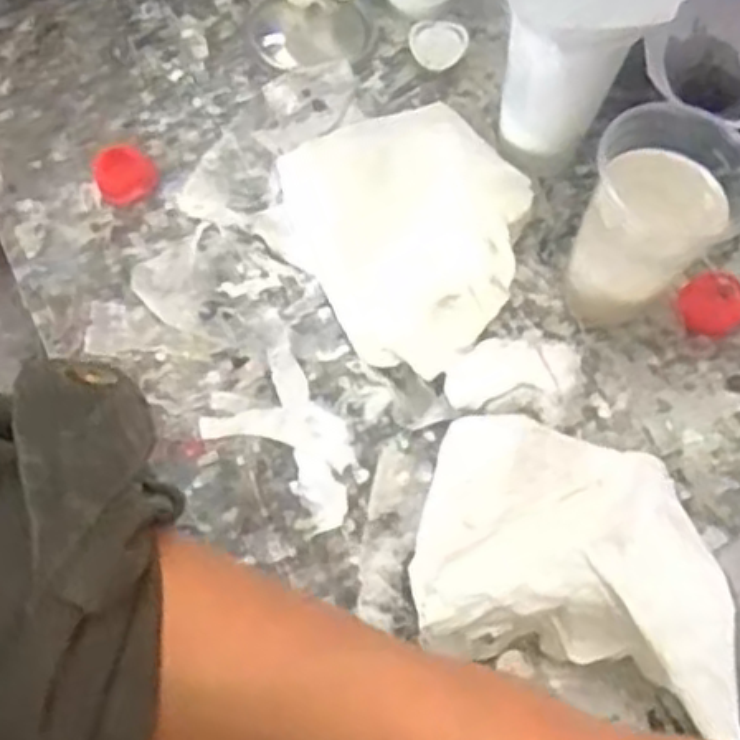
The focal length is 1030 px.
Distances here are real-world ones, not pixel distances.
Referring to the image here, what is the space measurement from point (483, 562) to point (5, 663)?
32.2 centimetres

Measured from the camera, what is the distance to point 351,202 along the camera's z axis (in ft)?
2.16

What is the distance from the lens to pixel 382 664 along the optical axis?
0.27m

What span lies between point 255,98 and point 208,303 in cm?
16.6

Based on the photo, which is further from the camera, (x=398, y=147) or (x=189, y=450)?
(x=398, y=147)

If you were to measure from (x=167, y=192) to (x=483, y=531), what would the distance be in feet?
1.01

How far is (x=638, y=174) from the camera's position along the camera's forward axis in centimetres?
58.1

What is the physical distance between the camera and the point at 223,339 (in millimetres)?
634

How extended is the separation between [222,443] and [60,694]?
0.36 meters

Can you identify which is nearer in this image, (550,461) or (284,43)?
(550,461)

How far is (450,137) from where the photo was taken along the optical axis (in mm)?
666

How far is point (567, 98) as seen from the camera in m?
0.62

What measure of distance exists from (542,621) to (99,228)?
0.37 metres

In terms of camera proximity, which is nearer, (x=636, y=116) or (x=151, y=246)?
(x=636, y=116)

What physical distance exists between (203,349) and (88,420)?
0.35 meters

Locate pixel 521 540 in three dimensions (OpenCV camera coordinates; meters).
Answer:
(0.076, 0.086, 0.538)

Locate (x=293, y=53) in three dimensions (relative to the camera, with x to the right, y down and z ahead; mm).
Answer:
(-57, -235, 742)

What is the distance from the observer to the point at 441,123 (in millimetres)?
675

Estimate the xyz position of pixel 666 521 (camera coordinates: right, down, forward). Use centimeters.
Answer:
(14.9, 7.5, 53.4)

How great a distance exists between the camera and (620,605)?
51.9cm

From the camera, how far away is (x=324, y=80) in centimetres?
70.5

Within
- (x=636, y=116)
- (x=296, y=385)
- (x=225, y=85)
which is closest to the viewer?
(x=636, y=116)

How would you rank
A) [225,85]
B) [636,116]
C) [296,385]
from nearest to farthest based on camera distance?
[636,116] → [296,385] → [225,85]
